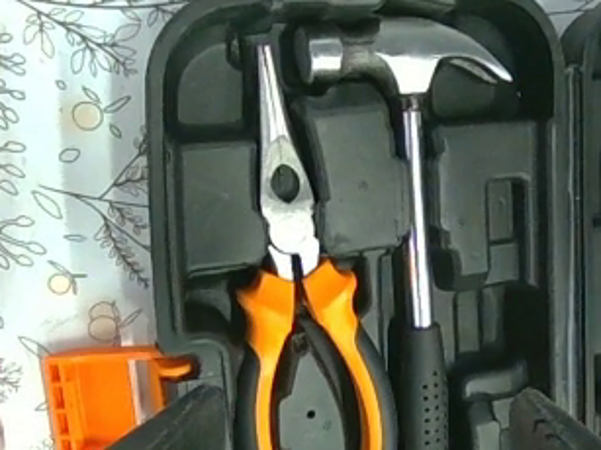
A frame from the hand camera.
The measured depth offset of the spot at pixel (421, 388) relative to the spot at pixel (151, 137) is 4.2 cm.
